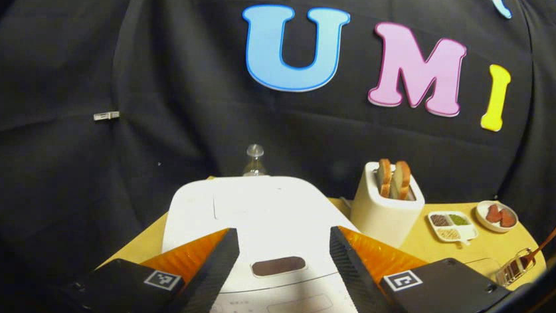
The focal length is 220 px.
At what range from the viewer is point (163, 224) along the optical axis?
17.59 inches

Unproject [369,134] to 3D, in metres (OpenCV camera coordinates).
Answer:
(0.289, -0.073, 0.620)

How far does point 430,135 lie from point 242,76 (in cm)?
66.1

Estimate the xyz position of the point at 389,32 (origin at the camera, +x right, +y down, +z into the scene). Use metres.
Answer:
(0.344, -0.418, 0.474)

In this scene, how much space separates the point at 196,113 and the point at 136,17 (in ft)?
1.742

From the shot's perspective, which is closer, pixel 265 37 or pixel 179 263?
pixel 179 263

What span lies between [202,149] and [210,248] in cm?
64.8

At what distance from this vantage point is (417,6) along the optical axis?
0.405 meters

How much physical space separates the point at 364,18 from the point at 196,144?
2.420 feet

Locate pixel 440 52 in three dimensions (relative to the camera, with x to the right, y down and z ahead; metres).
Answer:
(0.531, -0.363, 0.456)

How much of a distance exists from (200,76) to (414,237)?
828 millimetres

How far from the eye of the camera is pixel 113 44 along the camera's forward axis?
0.506 metres

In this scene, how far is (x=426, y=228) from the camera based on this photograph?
18.08 inches

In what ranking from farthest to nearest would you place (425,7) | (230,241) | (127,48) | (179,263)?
1. (127,48)
2. (425,7)
3. (230,241)
4. (179,263)

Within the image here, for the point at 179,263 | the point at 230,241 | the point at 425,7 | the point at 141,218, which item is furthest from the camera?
the point at 141,218

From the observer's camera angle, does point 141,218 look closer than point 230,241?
No

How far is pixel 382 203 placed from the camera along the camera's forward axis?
1.200 ft

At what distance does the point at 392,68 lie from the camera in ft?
1.713

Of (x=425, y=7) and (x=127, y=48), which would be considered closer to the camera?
(x=425, y=7)

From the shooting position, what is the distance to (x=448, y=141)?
57.0cm

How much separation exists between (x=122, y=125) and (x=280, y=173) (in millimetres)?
646

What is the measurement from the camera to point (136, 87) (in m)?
0.631

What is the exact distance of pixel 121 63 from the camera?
0.565 m
